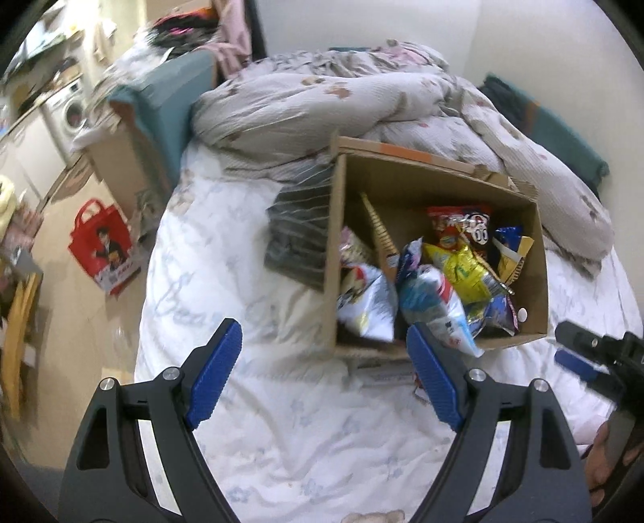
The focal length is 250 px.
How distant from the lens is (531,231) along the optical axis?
251mm

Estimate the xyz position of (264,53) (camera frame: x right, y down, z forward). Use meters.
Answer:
(-0.278, -0.956, 0.842)

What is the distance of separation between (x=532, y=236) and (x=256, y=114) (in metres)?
0.490

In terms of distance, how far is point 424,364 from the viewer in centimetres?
9.0

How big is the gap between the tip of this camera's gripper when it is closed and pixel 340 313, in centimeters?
9.1

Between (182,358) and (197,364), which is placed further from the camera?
(182,358)

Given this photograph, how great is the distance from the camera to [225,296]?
295 mm

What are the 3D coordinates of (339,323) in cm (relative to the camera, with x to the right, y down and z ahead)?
(1.4, 5.9, 22.0)

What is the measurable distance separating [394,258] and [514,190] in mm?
243

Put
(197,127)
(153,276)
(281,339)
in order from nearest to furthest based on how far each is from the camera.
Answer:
(281,339) → (153,276) → (197,127)

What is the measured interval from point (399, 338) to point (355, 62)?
1.170 metres

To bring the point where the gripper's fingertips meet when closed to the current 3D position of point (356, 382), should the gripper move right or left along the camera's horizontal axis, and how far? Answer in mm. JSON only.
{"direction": "right", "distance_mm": 36}

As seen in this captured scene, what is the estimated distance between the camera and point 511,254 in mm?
234

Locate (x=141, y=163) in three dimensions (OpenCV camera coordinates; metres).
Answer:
(-0.362, -0.189, 0.367)

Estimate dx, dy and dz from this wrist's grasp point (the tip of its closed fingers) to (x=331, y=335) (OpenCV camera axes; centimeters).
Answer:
(0.7, 2.5, 5.6)

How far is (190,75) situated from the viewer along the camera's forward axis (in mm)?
401

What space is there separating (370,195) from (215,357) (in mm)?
261

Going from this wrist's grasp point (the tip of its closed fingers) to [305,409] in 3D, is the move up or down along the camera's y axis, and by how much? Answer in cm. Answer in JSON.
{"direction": "down", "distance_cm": 12.4}

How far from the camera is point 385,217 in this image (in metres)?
0.319

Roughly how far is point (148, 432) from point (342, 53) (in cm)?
145.2

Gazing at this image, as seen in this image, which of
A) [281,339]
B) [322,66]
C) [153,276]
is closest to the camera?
[281,339]

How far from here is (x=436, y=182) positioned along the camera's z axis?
24.8 cm

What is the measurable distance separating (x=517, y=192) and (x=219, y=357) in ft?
1.348

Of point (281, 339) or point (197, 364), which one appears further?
point (281, 339)

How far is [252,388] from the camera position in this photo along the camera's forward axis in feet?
0.756

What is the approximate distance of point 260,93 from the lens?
41.6 cm
